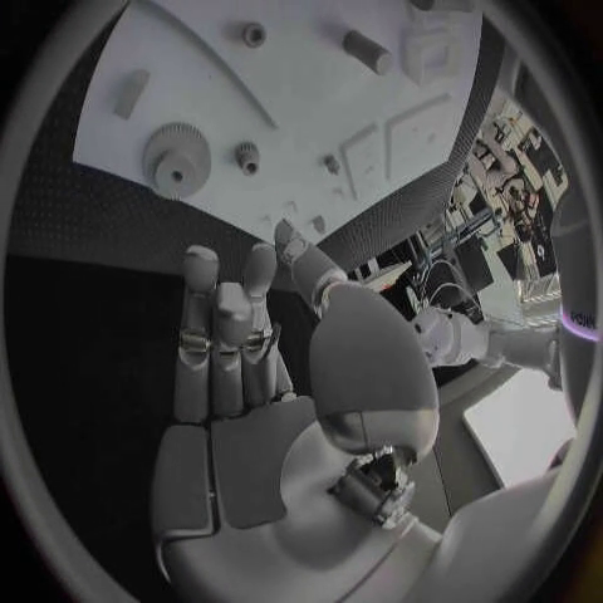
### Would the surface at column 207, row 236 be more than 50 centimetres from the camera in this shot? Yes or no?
No

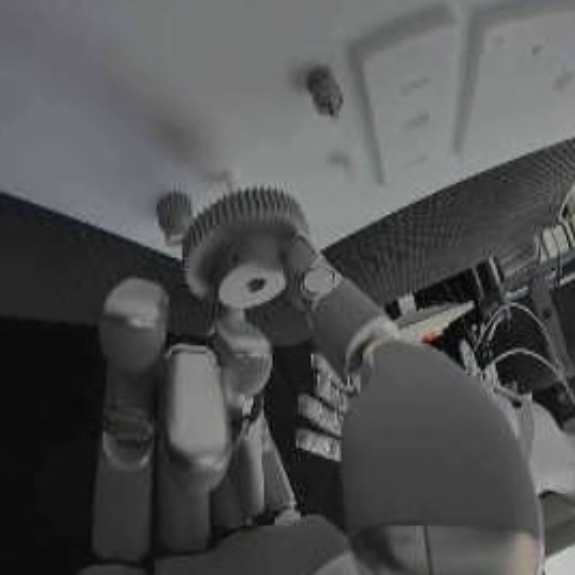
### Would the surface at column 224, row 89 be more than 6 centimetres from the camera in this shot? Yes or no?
Yes

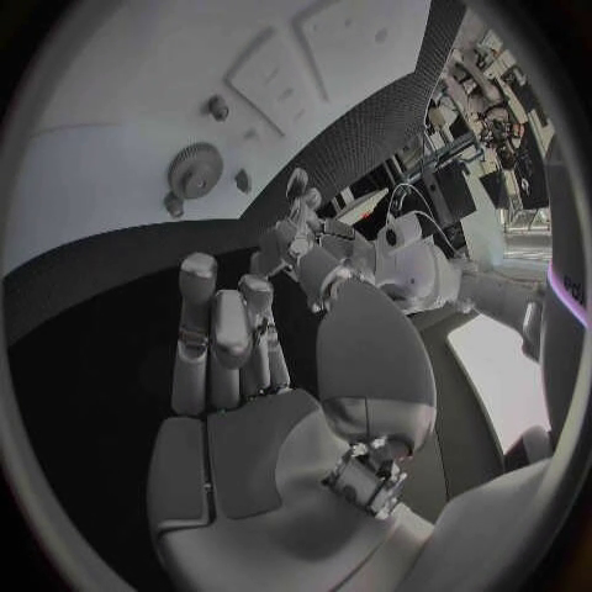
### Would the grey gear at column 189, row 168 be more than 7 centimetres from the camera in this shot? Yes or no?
Yes

